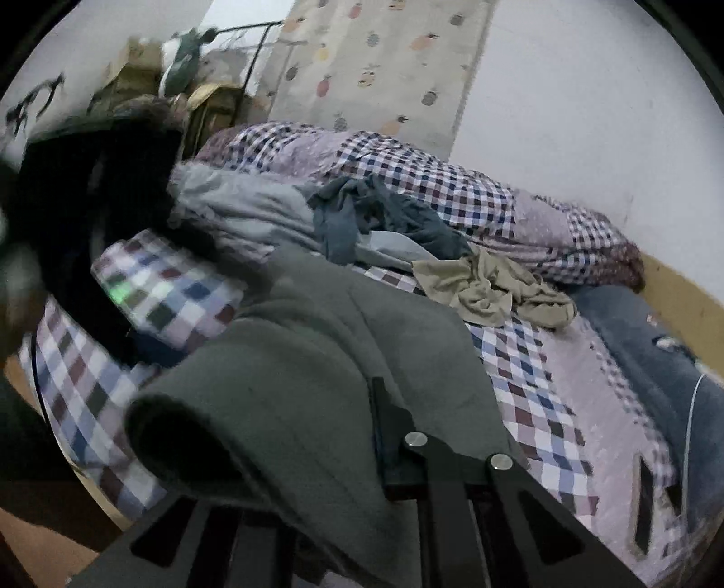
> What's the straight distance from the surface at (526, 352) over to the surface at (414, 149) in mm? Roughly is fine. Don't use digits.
one thousand thirteen millimetres
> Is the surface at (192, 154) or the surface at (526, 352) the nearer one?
the surface at (526, 352)
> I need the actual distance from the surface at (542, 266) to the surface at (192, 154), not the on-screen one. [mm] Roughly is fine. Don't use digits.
one thousand seven hundred seventy-five millimetres
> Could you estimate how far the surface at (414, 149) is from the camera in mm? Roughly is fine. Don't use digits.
one thousand thirty-eight millimetres
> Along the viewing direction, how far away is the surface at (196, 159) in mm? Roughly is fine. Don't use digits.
eight hundred seventy-three millimetres
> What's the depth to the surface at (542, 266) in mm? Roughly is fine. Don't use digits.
eight hundred three millimetres
